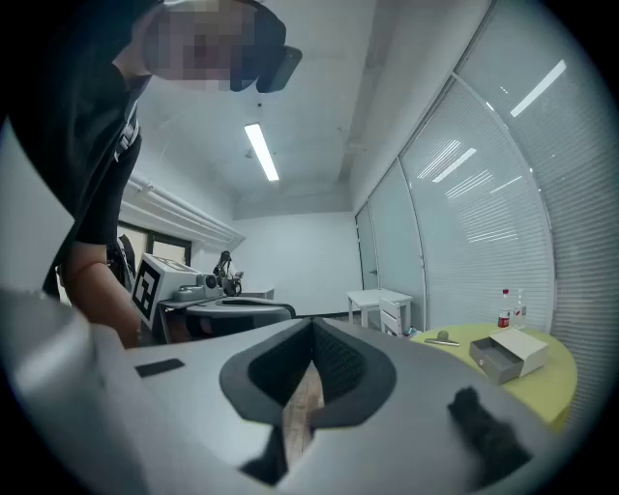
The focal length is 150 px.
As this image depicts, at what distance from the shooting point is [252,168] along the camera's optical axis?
2869 millimetres

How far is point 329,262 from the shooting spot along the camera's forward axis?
3.399 metres

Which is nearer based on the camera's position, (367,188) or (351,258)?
(367,188)

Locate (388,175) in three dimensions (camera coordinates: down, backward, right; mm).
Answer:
(-1018, -1799, 1102)

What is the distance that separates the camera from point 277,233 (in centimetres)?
354.4

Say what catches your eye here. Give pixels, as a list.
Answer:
- box [512, 355]

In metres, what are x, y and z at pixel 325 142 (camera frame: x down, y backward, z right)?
(-1.987, -2.411, 0.286)

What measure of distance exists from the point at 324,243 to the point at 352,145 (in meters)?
2.149

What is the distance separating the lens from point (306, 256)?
3437 mm

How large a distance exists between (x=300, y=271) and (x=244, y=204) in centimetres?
236.0

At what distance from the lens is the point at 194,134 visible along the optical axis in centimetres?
172.7

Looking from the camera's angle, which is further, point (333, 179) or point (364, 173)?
point (333, 179)

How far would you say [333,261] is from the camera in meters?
3.398

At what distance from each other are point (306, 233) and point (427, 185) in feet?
8.872

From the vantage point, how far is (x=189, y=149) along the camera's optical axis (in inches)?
73.85

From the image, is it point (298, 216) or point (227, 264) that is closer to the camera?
point (227, 264)

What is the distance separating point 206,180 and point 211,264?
1793 mm

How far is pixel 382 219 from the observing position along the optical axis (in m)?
2.129
